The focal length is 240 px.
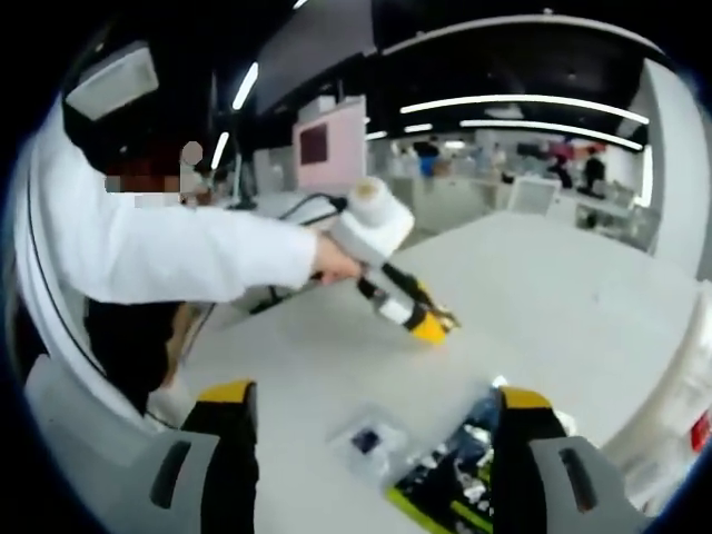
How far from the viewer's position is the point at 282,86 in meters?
0.463

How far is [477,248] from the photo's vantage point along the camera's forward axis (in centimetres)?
54.1

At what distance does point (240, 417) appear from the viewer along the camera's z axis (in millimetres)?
68

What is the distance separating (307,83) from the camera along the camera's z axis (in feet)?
1.305

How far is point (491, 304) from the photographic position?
33.3 centimetres

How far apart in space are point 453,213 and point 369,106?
105.38 inches

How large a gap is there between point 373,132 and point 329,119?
156.87 inches

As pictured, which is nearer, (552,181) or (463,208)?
(552,181)

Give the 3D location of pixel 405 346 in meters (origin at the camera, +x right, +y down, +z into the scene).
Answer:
(0.043, 0.085, 0.280)

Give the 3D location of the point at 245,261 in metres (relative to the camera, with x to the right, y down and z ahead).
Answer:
(-0.121, -0.015, 0.204)

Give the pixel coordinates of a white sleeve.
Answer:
(166,256)

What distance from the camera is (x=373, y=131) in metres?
3.778

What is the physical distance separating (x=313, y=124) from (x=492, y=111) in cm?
360.8

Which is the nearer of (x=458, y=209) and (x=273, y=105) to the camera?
(x=273, y=105)

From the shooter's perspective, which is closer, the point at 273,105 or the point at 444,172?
the point at 273,105

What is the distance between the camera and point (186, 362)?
0.264 metres

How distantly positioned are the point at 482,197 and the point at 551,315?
92.64 inches

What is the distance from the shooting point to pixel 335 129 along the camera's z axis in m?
0.509
